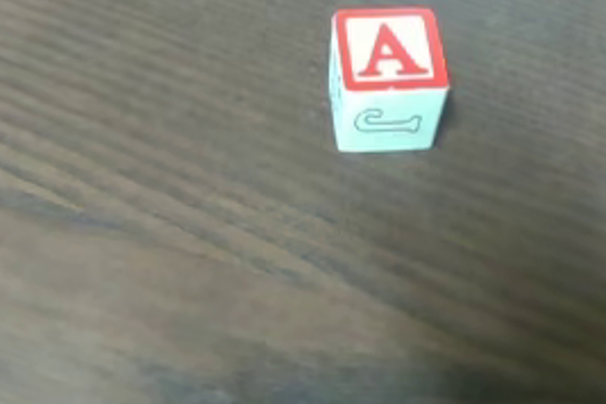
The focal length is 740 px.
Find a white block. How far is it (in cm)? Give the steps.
Position in the image: (386, 48)
Edges: (386, 11), (391, 151)
Size in pixels = √((391 - 386)² + (151 - 11)²) = 140 px
True size ≈ 4.0 cm
Depth = focal length × true size / size in pixels = 740 × 4.0 / 140 = 21.1 cm
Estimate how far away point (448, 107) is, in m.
0.236
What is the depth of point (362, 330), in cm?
20.2
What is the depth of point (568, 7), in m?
0.259
